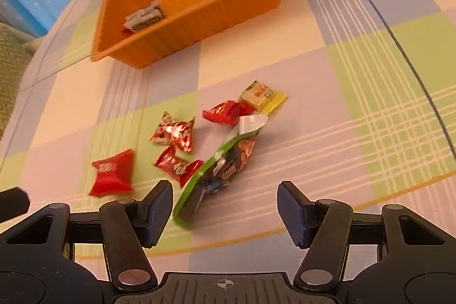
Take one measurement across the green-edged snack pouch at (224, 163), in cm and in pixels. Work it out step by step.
Real size ≈ 11.5 cm
Edge pixels: (176, 221), (265, 115)
Size in the image = √((265 − 176)² + (221 − 115)²) = 138 px
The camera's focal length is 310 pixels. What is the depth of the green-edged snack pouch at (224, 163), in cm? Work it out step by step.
Distance = focal length × real size / size in the image = 310 × 11.5 / 138 = 25.8 cm
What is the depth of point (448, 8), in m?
0.268
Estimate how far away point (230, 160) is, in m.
0.243
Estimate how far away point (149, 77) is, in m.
0.391
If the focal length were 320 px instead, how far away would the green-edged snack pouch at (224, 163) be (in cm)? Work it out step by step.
Distance = focal length × real size / size in the image = 320 × 11.5 / 138 = 26.7 cm
